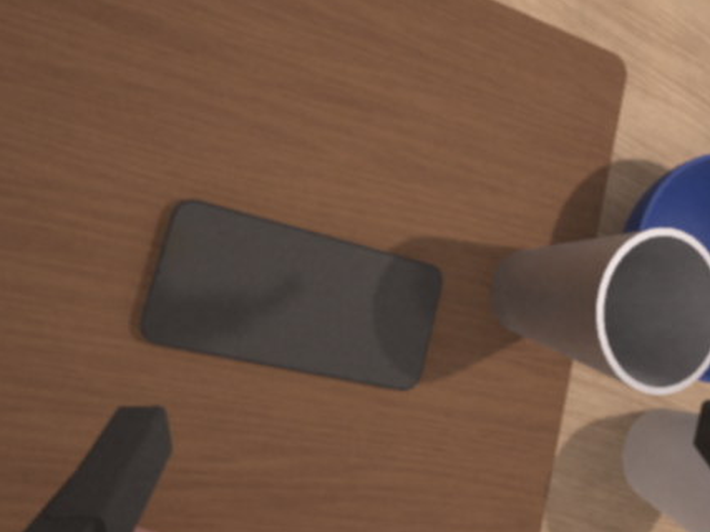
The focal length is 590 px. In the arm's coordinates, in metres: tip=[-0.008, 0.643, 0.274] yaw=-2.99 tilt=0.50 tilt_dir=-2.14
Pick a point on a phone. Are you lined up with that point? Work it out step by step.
Phone: pixel (289, 299)
Where the gripper would land: (274, 315)
Error right in the picture ≈ 0.008 m
Error up in the picture ≈ 0.007 m
Picture right, in the arm's axes = (cos(yaw), sin(yaw)) = (cos(-2.99), sin(-2.99)) = (-0.989, -0.151)
Picture up, in the arm's axes = (-sin(yaw), cos(yaw)) = (0.151, -0.989)
Move = error right × picture right + error up × picture up = 0.008 × (-0.989, -0.151) + 0.007 × (0.151, -0.989) = (-0.007, -0.008) m
Goal = tip + move = (-0.008, 0.643) + (-0.007, -0.008) = (-0.015, 0.635) m
Distance to move = √((-0.007)² + (-0.008)²) = 0.011 m
Lined up (within 0.02 m)? 0.011 < 0.02, so yes
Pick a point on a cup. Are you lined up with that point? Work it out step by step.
Cup: pixel (641, 305)
Where the gripper would land: (274, 315)
Error right in the picture ≈ 0.186 m
Error up in the picture ≈ 0.002 m
Picture right, in the arm's axes = (cos(yaw), sin(yaw)) = (cos(-2.99), sin(-2.99)) = (-0.989, -0.151)
Picture up, in the arm's axes = (-sin(yaw), cos(yaw)) = (0.151, -0.989)
Move = error right × picture right + error up × picture up = 0.186 × (-0.989, -0.151) + 0.002 × (0.151, -0.989) = (-0.184, -0.030) m
Goal = tip + move = (-0.008, 0.643) + (-0.184, -0.030) = (-0.192, 0.613) m
Distance to move = √((-0.184)² + (-0.030)²) = 0.186 m
Lined up (within 0.02 m)? 0.186 ≥ 0.02, so no
